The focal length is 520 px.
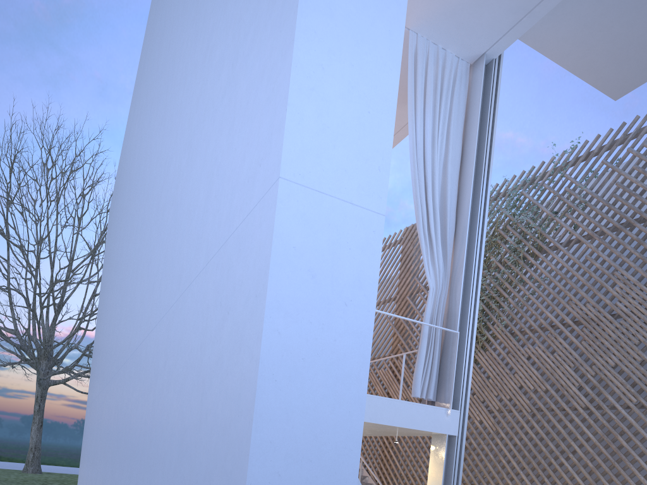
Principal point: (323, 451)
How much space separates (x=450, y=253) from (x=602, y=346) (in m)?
1.83

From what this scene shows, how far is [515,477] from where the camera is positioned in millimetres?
4962

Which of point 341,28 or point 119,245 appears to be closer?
point 341,28

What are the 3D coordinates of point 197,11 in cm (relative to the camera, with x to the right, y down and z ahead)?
(-42, -147, 174)

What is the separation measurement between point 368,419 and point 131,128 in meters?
3.65

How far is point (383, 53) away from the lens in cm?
86

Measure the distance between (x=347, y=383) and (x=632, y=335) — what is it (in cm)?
422

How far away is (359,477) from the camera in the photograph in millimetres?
6722

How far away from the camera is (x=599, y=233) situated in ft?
15.0

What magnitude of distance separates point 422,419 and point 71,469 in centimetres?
1495

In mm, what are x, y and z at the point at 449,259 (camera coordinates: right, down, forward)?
(836, -1271, 3447)

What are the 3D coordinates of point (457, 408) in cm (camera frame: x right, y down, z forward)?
(87, -28, 339)

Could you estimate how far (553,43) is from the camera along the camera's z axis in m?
3.52

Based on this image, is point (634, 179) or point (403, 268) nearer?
point (634, 179)

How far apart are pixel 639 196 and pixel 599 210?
0.33 meters

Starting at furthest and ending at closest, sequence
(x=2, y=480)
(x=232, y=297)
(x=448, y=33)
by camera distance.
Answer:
(x=2, y=480), (x=448, y=33), (x=232, y=297)

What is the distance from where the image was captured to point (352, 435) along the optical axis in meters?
0.85

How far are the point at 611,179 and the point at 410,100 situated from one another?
12.5 ft

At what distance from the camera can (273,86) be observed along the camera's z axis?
86 centimetres

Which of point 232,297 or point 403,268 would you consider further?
point 403,268

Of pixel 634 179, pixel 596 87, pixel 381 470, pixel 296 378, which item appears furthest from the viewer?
pixel 381 470

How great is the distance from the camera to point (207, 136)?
4.40ft

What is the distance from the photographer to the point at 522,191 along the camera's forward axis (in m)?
5.23
